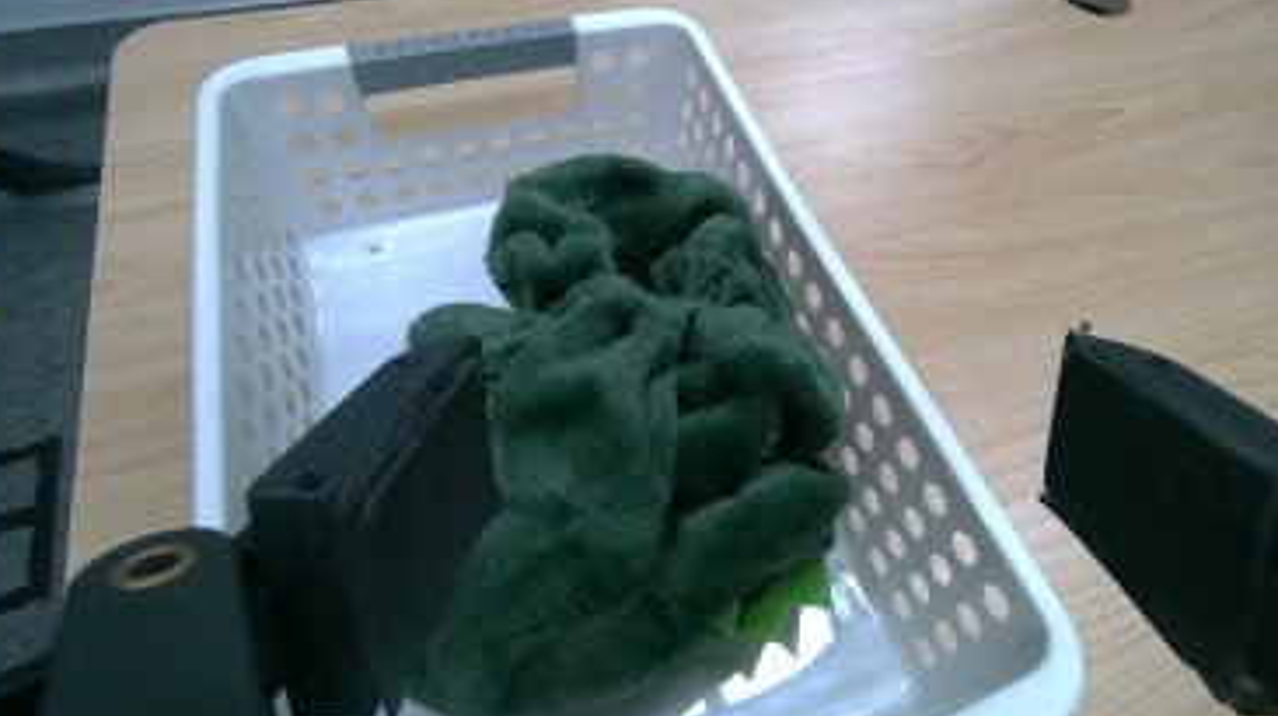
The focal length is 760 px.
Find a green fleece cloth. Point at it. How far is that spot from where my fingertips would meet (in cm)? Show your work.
Where the fingertips would meet: pixel (756, 386), depth ≈ 11.4 cm
Green fleece cloth: pixel (661, 392), depth ≈ 17.6 cm
Ahead = object depth − fingertip depth = 17.6 − 11.4 = 6.2 cm
Right of the fingertips ≈ -1.7 cm
Down from the fingertips ≈ 0.6 cm
Total distance = √(ahead² + right² + down²) = √(6.2² + (-1.7)² + 0.6²) = 6.5 cm
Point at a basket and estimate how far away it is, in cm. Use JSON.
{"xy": [343, 211], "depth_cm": 29.6}
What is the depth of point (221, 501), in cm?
16.4
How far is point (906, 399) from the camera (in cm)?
19.8
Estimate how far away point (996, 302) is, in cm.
31.8
